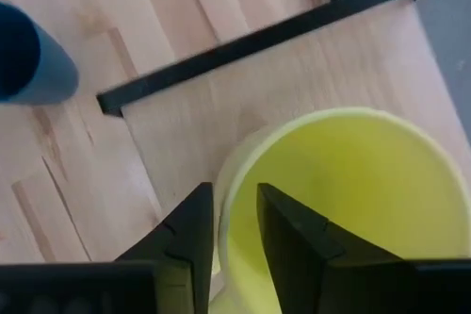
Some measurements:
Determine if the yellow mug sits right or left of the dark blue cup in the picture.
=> right
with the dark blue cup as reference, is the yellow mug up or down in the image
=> down
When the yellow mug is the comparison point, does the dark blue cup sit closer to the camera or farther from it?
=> farther
